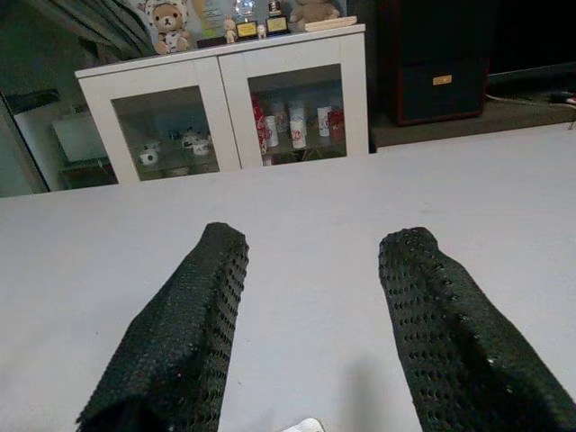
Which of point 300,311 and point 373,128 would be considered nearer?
point 300,311

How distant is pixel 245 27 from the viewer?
1.099 meters

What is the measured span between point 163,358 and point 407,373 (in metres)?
0.058

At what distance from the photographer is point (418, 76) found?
94.8 cm

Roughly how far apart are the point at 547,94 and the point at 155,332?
1263mm

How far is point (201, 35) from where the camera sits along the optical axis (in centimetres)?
112.9

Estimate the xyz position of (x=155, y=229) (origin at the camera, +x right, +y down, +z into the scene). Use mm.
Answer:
(-168, 25, 464)

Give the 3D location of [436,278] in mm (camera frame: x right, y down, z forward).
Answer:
(30, 14, 73)

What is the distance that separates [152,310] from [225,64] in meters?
0.946

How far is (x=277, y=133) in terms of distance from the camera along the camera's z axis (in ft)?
3.413

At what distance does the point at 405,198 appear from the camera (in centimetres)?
43.1

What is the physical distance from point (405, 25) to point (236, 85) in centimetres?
44.5

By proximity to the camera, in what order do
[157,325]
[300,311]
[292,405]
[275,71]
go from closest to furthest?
1. [157,325]
2. [292,405]
3. [300,311]
4. [275,71]

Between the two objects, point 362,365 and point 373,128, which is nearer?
point 362,365

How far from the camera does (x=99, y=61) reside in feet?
4.115

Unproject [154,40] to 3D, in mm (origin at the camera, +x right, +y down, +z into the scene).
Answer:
(-427, -543, 1168)

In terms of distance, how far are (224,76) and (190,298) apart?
945 mm

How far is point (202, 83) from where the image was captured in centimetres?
93.7

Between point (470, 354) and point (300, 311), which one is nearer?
point (470, 354)

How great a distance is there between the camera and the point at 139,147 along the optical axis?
1.031 m

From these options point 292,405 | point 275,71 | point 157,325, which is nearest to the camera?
point 157,325

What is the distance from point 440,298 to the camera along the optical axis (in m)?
0.070

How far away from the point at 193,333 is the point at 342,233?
331 mm
